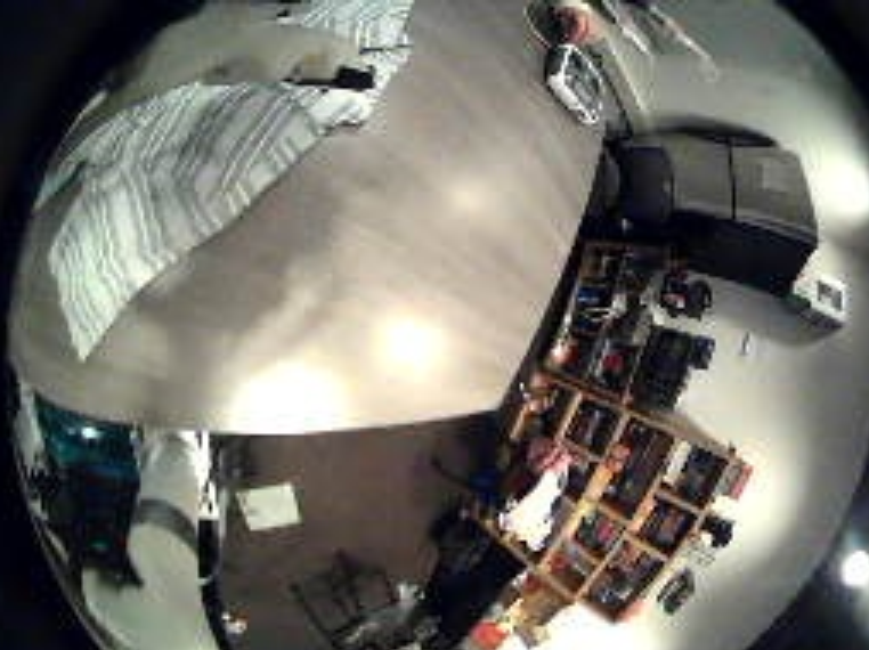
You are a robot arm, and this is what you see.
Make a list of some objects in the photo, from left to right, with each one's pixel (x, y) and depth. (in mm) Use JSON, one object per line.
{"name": "white cloth", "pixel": [528, 521], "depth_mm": 1154}
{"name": "wooden cube bookshelf", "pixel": [648, 484], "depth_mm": 1535}

